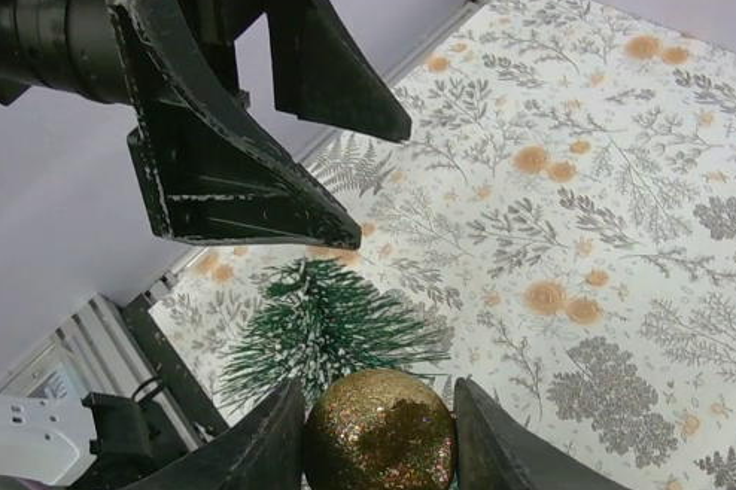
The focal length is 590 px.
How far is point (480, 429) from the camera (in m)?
0.107
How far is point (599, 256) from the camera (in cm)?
59.8
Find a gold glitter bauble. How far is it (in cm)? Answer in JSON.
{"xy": [379, 444], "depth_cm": 12.4}
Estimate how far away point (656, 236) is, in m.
0.588
